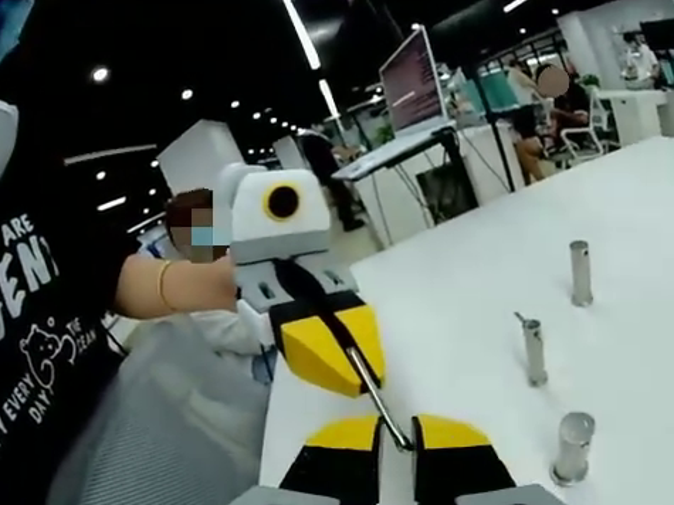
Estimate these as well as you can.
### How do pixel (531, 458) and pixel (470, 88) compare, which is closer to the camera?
pixel (531, 458)

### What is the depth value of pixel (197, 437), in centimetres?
about 24 centimeters

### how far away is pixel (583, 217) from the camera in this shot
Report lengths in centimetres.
about 34 centimeters

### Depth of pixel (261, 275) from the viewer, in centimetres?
about 19 centimeters

